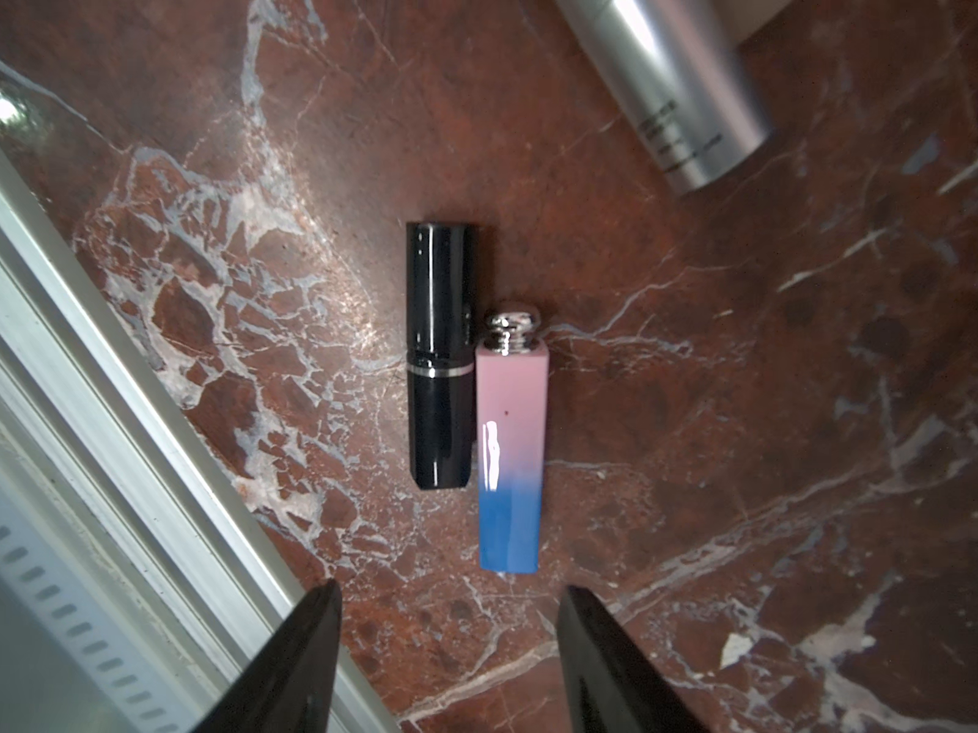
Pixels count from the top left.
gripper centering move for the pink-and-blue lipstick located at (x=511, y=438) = right: 18 millimeters and up: 17 millimeters
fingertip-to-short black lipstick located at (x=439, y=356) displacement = left: 3 millimeters, up: 39 millimeters and forward: 44 millimeters
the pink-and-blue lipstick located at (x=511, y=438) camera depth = 120 millimeters
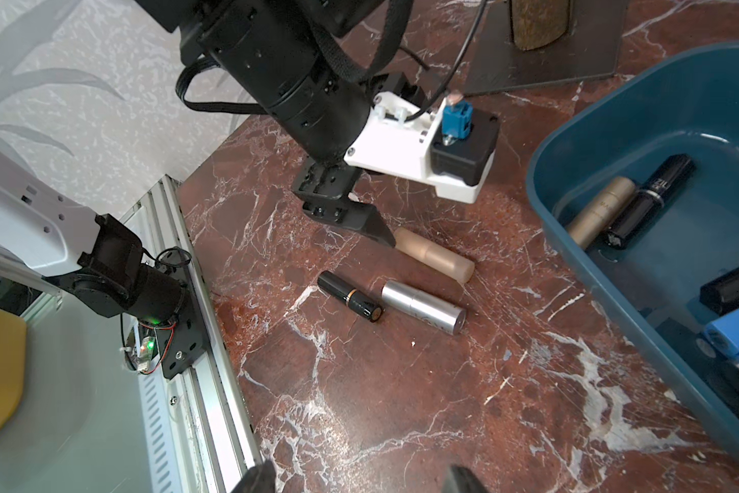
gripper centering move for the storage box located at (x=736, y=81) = right: 255 millimeters and up: 98 millimeters
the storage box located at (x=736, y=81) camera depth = 233 millimeters
